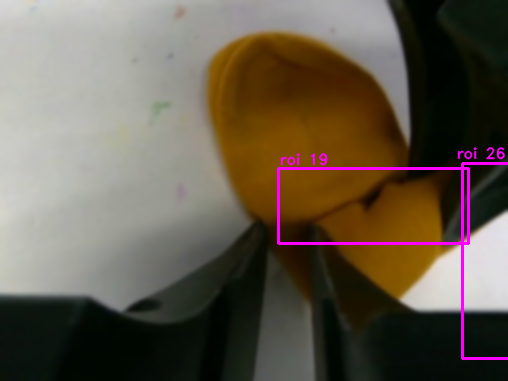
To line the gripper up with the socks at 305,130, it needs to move 0.6 centimeters to the right.
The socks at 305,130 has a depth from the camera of 16.1 centimeters.
